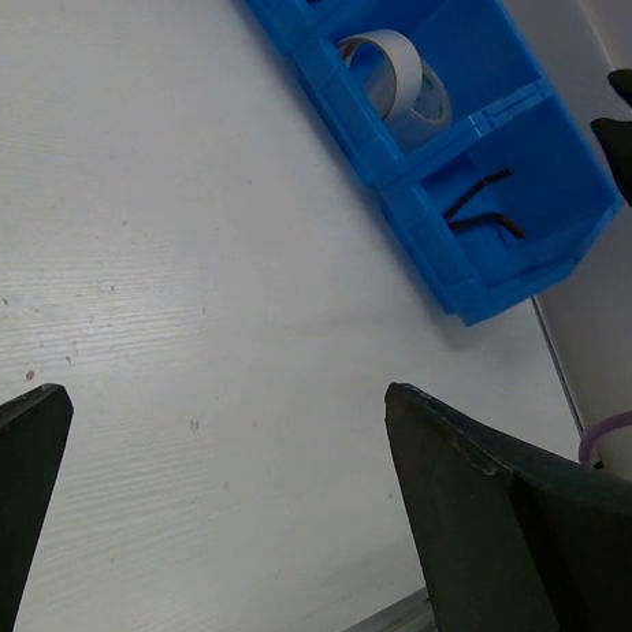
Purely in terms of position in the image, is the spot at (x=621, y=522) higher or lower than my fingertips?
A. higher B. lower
B.
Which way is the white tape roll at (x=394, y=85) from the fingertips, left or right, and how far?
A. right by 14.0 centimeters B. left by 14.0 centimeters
A.
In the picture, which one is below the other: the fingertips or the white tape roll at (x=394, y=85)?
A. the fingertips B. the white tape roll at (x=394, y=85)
A.
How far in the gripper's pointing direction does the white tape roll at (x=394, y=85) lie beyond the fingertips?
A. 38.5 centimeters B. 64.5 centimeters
A.
